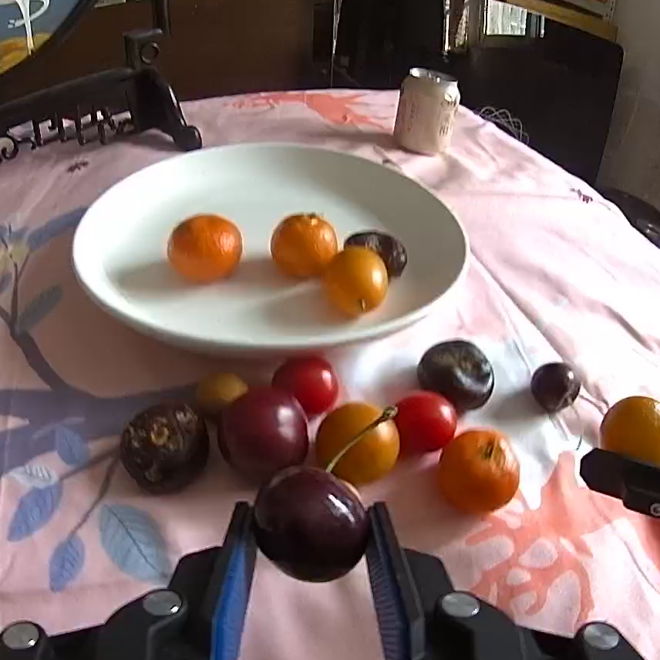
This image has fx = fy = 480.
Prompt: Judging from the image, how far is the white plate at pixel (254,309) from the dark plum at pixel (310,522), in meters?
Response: Close to 0.180 metres.

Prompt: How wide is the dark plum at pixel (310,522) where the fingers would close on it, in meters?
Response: Looks like 0.030 metres.

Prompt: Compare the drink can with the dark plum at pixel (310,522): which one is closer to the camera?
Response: Pretty sure it's the dark plum.

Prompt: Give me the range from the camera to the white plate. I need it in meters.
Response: Depth: 0.269 metres.

